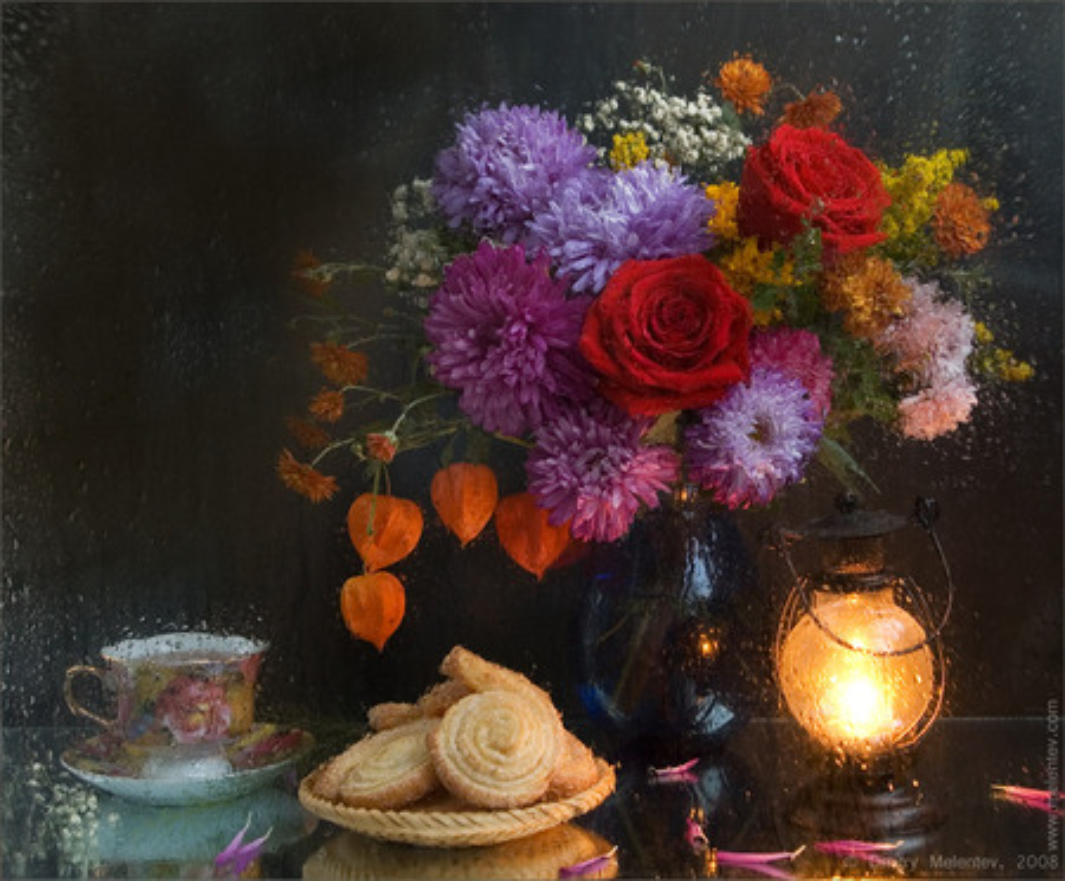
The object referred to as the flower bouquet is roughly 0.44m long.
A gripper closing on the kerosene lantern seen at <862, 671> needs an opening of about 0.10m.
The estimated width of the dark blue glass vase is 0.12m.
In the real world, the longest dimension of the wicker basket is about 0.17m.
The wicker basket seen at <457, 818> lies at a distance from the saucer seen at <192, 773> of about 0.22m.
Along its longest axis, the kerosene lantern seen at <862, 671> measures 0.21m.
